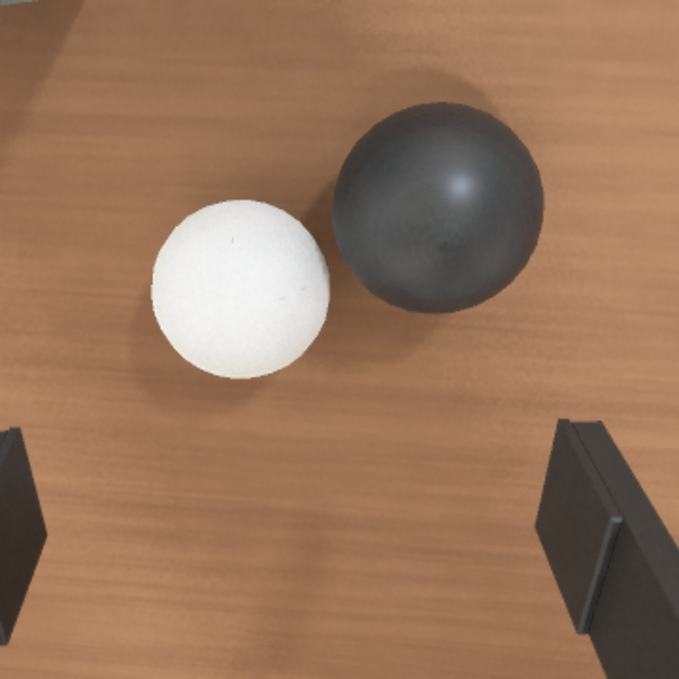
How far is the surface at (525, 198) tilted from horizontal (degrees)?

52

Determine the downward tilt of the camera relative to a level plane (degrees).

62

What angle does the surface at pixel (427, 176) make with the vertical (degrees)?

54

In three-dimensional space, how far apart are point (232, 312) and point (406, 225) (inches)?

1.5

